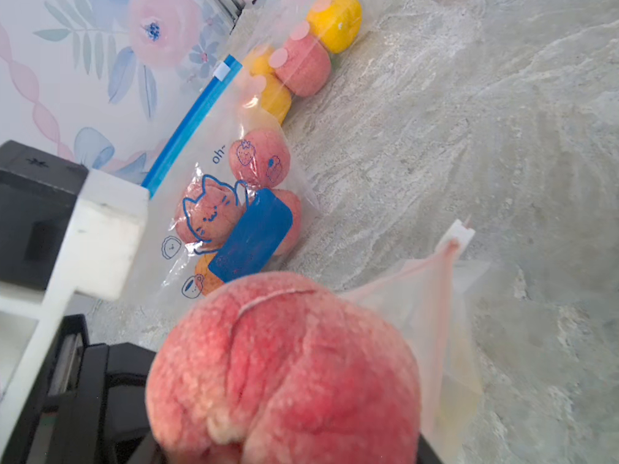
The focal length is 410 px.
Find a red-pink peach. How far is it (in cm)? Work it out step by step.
Pixel: (288, 397)
Edge pixels: (151, 427), (419, 427)
Apparent size = 419 - 151 = 268 px
Actual size: about 5.5 cm
Depth = focal length * actual size / apparent size = 410 * 5.5 / 268 = 8.4 cm
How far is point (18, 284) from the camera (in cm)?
11.6
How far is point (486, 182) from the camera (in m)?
0.35
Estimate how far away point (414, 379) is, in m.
0.09
